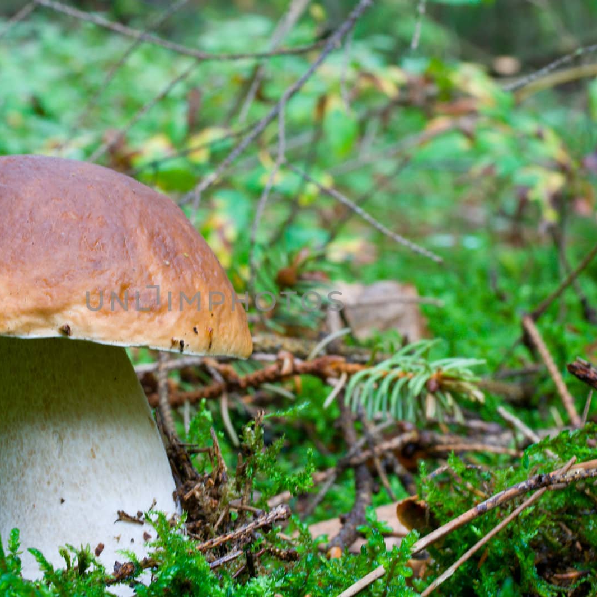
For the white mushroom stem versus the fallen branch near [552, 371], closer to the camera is the white mushroom stem.
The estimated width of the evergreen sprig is 0.028 meters.
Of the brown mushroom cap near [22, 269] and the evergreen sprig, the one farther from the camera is the evergreen sprig.
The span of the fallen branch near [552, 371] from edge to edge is 0.004 meters.
